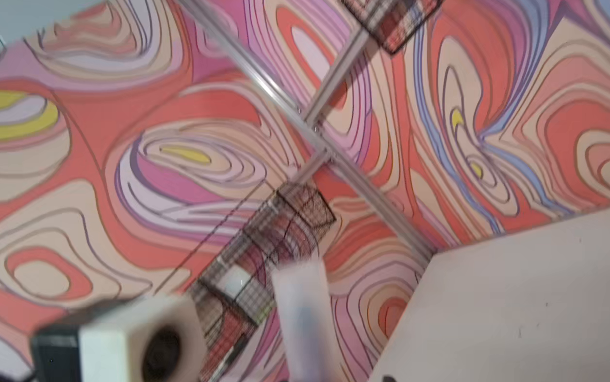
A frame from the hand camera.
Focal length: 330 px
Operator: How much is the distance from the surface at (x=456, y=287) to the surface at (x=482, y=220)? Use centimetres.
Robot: 15.8 cm
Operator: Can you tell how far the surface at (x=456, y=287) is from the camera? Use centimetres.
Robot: 61.4 cm
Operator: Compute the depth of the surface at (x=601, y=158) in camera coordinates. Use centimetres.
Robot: 45.5 cm
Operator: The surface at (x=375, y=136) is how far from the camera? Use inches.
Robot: 29.4 in
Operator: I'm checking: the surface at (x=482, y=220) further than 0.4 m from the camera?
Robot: yes
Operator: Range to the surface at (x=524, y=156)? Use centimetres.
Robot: 53.5 cm
